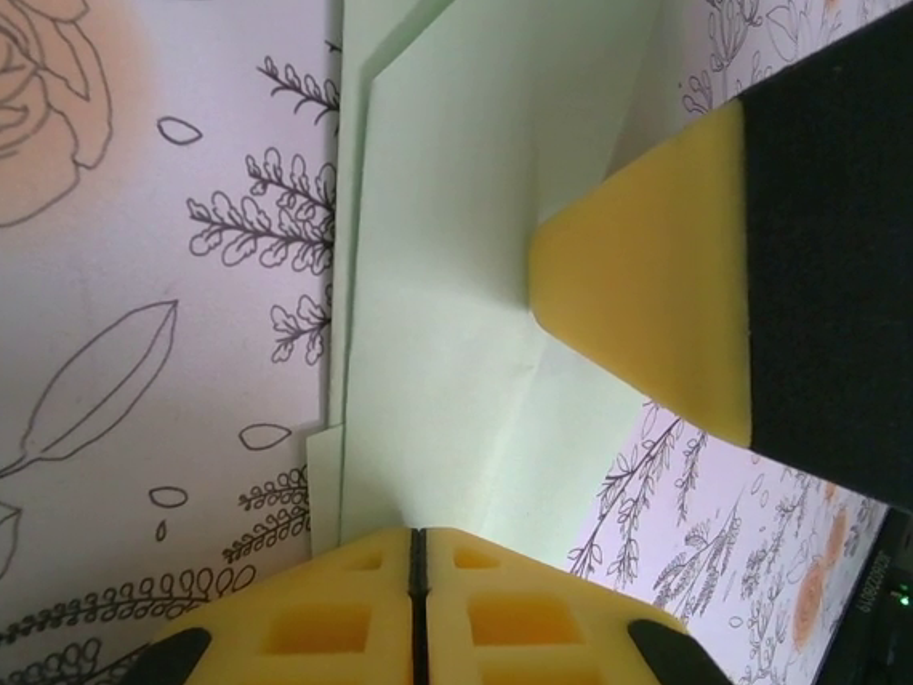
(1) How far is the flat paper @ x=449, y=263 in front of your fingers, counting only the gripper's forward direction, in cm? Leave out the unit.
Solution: 2.1
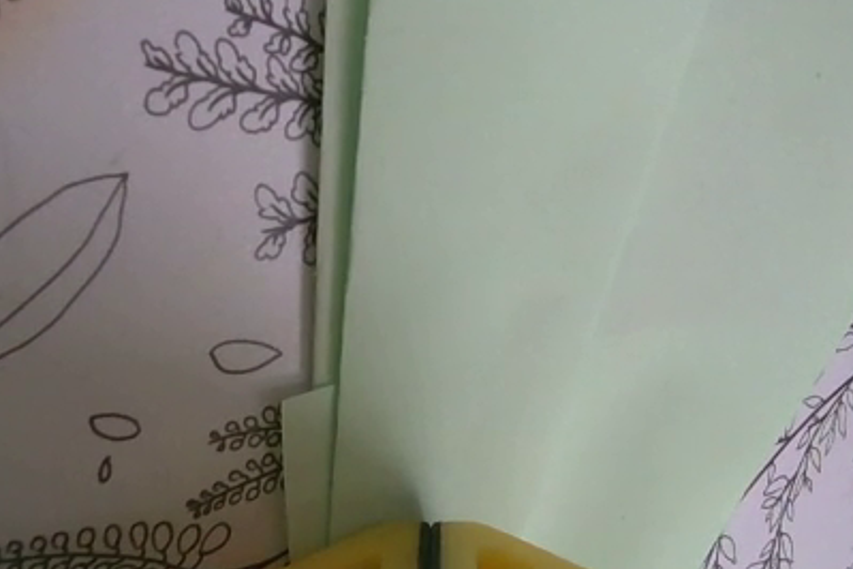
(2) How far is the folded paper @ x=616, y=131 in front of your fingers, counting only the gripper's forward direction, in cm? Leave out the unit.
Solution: 2.7
